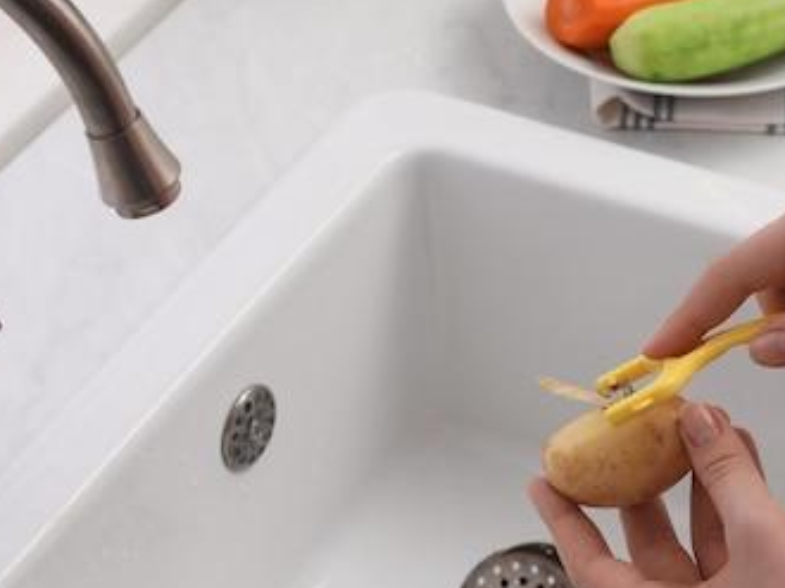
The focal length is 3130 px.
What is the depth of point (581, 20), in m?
1.82
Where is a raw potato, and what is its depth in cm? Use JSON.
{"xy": [617, 458], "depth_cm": 148.3}
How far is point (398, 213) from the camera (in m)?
1.78
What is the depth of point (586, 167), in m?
1.76
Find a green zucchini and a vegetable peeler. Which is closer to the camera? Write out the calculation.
Green zucchini: pixel (740, 22), depth ≈ 179.7 cm
Vegetable peeler: pixel (667, 372), depth ≈ 149.1 cm
Compare the depths: 149.1 < 179.7
Closer to the camera: vegetable peeler
